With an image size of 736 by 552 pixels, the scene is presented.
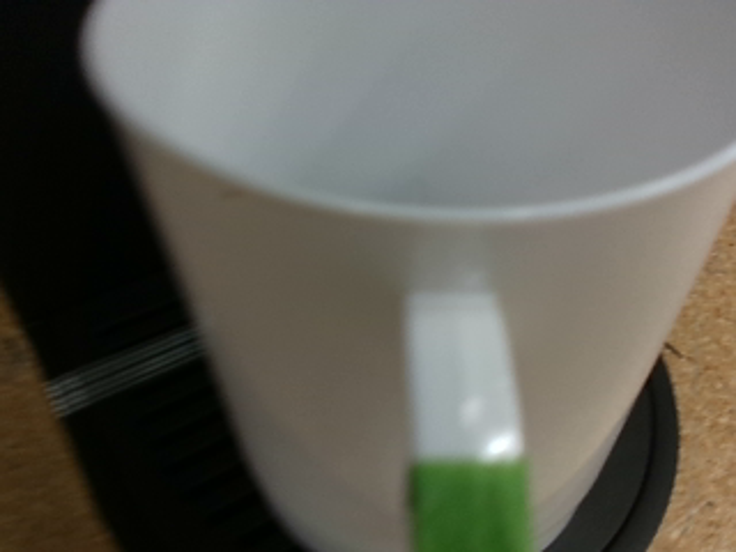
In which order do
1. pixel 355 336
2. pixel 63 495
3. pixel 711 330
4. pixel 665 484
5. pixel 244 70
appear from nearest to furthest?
1. pixel 355 336
2. pixel 244 70
3. pixel 665 484
4. pixel 63 495
5. pixel 711 330

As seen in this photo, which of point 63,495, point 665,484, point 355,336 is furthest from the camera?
point 63,495

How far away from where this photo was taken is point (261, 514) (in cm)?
12.4

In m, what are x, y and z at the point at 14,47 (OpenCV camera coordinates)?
(-0.060, -0.038, 0.117)

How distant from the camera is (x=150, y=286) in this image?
0.160 meters

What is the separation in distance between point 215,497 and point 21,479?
0.205 ft

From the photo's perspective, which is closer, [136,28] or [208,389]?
[136,28]

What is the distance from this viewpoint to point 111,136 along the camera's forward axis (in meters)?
0.136

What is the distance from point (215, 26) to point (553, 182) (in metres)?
0.059

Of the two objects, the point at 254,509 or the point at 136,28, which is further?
the point at 254,509

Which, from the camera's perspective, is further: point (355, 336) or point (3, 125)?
point (3, 125)

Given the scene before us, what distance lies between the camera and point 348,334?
0.219ft

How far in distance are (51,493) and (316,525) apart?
0.258 feet

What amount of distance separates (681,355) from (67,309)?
15.2 centimetres

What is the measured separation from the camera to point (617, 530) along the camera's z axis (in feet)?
0.401

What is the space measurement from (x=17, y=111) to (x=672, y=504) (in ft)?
0.506

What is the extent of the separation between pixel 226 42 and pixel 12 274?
0.076 metres

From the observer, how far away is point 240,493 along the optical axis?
127 millimetres

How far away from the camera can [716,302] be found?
0.199m

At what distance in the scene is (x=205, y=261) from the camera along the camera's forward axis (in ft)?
0.229

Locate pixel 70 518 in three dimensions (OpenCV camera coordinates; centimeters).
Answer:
(-6.7, 5.3, 15.4)

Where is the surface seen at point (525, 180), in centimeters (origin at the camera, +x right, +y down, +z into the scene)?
(2.5, -1.7, 12.3)

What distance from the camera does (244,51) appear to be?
10.3 cm
